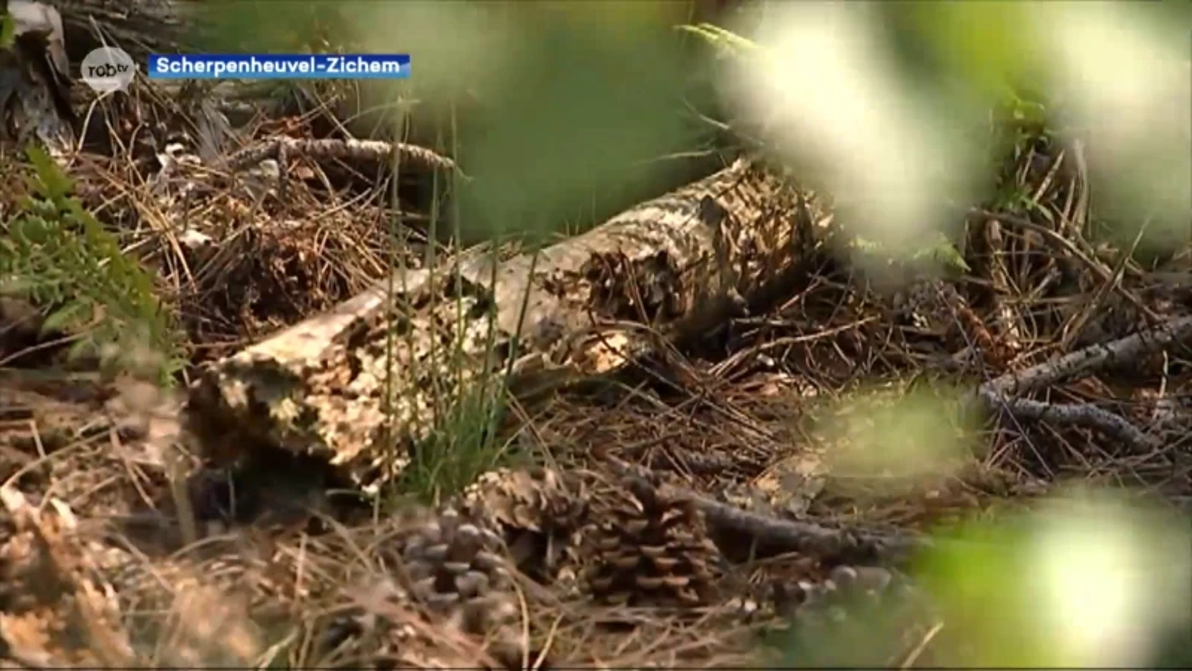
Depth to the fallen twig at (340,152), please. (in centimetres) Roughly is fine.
Estimated at 123 cm.
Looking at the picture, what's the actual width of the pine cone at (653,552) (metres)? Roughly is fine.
0.06 m wide.
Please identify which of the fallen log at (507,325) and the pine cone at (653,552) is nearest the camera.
The pine cone, it seems.
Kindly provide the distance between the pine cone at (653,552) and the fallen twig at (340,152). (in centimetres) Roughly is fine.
Somewhere around 50 cm.
